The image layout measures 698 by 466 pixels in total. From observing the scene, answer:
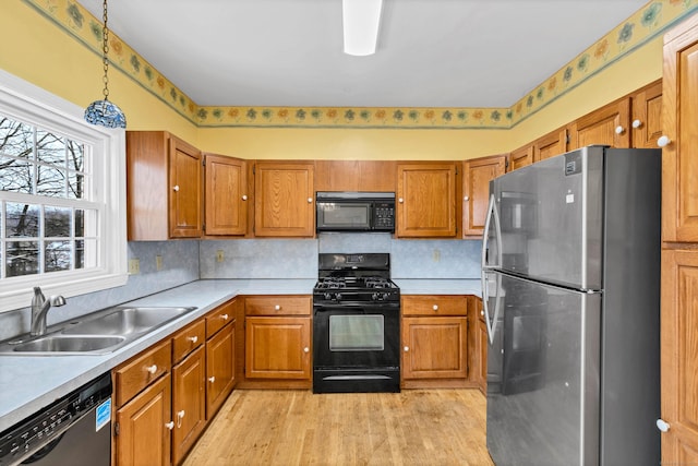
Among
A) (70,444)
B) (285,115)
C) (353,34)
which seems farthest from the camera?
(285,115)

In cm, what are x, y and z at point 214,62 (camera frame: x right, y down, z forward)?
(-100, -127, 254)

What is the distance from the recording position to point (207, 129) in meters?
3.45

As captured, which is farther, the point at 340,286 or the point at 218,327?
the point at 340,286

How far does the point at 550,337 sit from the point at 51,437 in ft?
6.02

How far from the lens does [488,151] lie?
11.5ft

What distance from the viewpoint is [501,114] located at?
348cm

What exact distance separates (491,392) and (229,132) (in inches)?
125

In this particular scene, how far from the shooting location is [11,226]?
1674 mm

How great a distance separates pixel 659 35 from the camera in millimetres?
1863

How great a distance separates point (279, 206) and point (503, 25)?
7.07 feet

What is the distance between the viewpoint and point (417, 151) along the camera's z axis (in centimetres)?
348

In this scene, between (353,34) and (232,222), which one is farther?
(232,222)

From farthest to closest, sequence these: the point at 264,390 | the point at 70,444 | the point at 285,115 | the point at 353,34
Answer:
the point at 285,115, the point at 264,390, the point at 353,34, the point at 70,444

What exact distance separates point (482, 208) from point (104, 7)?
2.96m

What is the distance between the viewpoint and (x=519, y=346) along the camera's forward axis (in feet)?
5.52

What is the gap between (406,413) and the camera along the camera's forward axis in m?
2.57

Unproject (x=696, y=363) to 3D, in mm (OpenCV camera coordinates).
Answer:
(1070, 403, 1053)

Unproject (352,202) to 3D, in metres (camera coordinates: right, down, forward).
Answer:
(0.03, -0.28, 3.13)

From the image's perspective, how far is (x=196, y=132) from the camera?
3.44 m

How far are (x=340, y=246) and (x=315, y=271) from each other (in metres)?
0.36

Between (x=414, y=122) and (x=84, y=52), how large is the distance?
8.70ft
